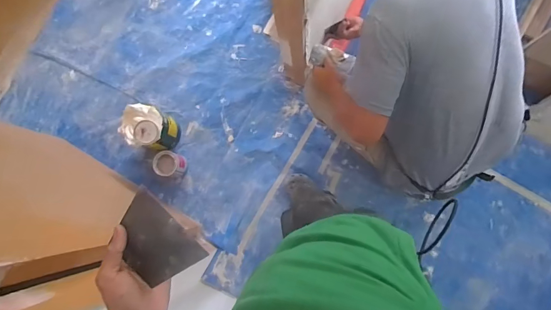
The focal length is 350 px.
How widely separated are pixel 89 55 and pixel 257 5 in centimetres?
87.5

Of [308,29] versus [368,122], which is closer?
[368,122]

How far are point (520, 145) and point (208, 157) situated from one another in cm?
132.5

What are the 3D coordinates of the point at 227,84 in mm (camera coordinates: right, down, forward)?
(-230, -334, 1684)

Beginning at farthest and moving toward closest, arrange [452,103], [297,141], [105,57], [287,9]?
[105,57]
[297,141]
[287,9]
[452,103]

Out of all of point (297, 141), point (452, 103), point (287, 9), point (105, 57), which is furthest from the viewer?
point (105, 57)

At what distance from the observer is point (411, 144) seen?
0.90 meters

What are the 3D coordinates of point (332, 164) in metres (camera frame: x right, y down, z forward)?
(0.252, 0.043, 1.562)

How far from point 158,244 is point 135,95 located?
4.685 feet

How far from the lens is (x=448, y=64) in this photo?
0.76 meters

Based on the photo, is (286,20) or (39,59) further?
(39,59)

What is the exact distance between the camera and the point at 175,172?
1.53 m

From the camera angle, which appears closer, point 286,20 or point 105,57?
point 286,20

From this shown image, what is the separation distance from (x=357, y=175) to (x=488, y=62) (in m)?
0.82

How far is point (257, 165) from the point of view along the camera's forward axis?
1579 millimetres

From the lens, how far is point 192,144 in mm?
1642

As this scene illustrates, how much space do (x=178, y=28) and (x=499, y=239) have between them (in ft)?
5.63

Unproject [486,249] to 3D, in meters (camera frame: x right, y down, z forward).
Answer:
(0.869, 0.390, 1.461)

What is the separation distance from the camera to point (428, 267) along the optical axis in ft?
4.78

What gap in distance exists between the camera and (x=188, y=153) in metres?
1.62

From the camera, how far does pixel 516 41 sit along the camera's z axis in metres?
0.79

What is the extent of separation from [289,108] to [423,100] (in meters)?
0.85

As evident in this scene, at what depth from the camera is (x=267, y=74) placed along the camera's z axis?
1.71m
